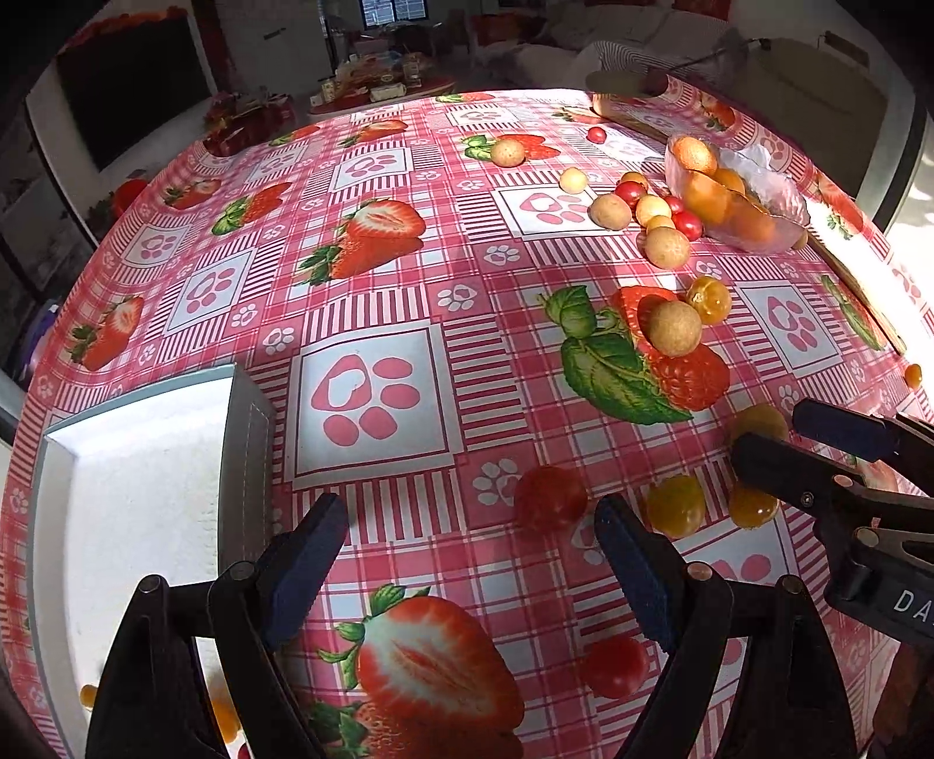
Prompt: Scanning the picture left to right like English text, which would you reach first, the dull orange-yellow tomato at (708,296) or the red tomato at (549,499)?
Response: The red tomato.

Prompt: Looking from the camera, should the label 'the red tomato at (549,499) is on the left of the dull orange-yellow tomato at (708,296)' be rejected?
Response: No.

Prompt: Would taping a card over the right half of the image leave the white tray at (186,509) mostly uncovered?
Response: Yes.

